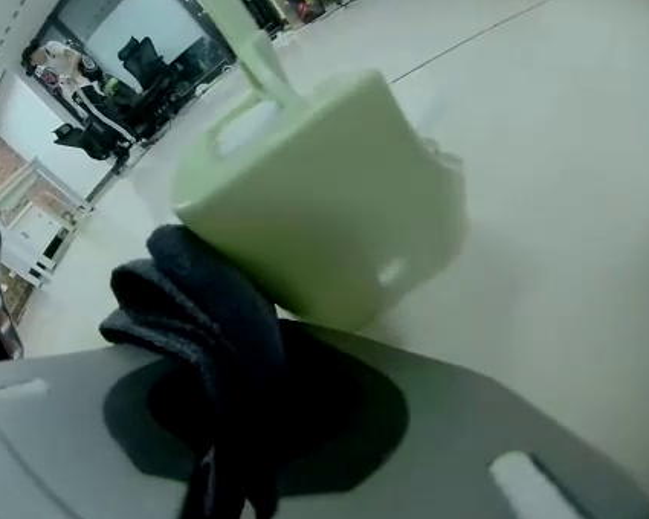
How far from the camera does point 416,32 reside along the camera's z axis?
28.8 cm

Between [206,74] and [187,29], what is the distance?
27.20 inches

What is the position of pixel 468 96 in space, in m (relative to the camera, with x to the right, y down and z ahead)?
(0.143, -0.139, 0.174)

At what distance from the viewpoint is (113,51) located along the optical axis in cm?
145.4

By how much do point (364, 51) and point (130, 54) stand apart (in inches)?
120.17

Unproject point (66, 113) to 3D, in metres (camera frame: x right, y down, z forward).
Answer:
(-3.724, -2.005, 1.583)

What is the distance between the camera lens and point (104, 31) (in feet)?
3.88

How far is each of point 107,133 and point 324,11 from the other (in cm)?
250.9

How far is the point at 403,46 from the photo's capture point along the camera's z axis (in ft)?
0.91

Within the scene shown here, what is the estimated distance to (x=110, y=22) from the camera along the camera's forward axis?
1.14 meters

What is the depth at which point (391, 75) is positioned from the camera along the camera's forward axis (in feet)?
0.81

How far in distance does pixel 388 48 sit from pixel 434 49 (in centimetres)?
10.6

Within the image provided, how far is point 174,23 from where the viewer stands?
156.6 cm

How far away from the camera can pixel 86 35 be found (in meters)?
1.08
